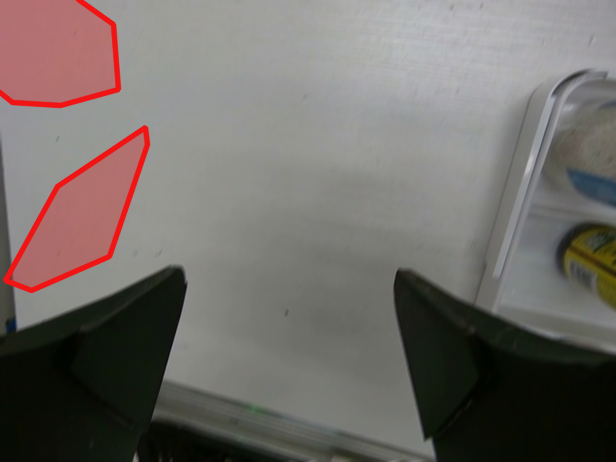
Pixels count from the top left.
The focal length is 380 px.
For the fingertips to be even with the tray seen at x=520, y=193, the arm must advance 9 cm.
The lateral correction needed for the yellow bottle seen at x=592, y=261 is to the right.
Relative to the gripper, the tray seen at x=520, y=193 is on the right.
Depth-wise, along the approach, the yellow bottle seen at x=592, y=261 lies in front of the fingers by 5 cm.
